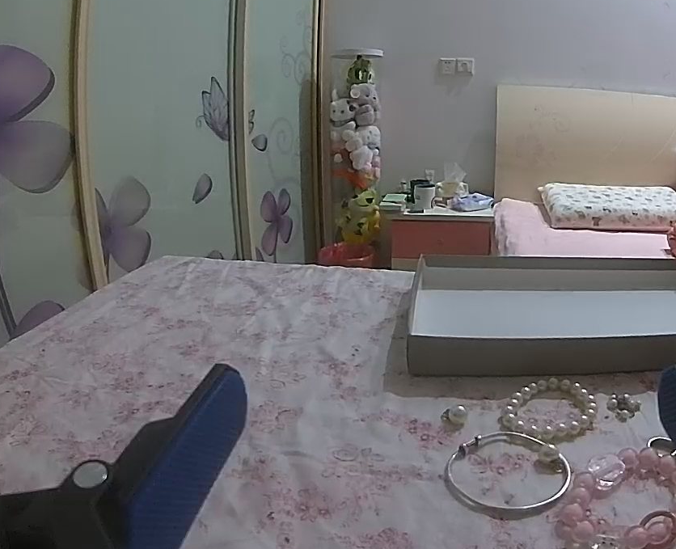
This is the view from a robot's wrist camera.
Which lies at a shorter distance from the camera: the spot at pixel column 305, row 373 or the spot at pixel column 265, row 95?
The spot at pixel column 305, row 373.
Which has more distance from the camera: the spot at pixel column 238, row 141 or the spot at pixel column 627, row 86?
The spot at pixel column 627, row 86.
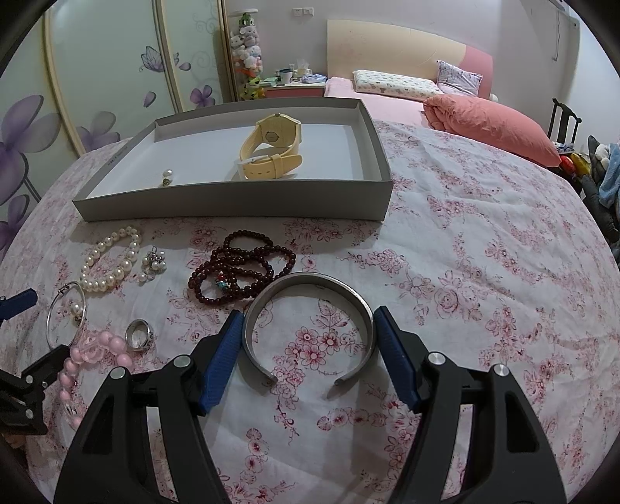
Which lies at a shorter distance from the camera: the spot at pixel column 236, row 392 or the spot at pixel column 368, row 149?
The spot at pixel column 236, row 392.
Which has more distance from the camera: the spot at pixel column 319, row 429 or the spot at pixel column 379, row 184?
The spot at pixel column 379, row 184.
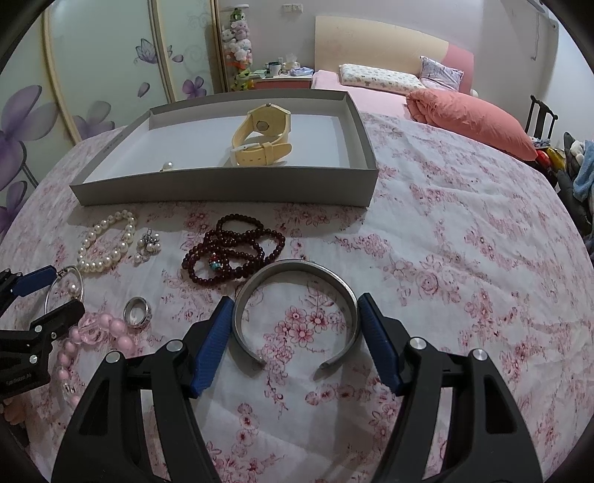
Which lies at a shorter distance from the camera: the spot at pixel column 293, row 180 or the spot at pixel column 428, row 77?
The spot at pixel column 293, row 180.
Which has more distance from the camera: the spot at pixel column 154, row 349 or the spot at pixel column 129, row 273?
The spot at pixel column 129, row 273.
